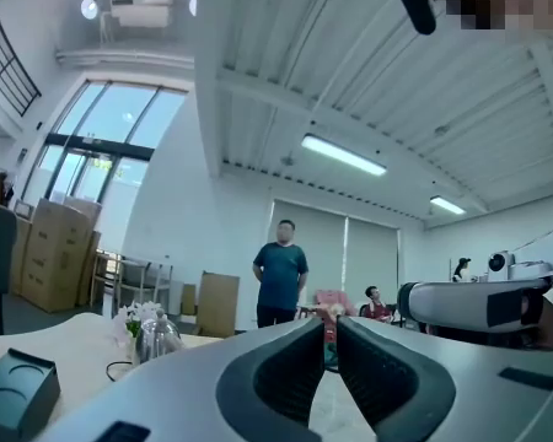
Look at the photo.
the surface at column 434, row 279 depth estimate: 148.1 in
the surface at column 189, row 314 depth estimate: 111.8 in
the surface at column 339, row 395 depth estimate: 50.8 in
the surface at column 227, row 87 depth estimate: 66.8 in
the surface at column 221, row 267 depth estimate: 128.1 in
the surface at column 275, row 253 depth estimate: 86.9 in
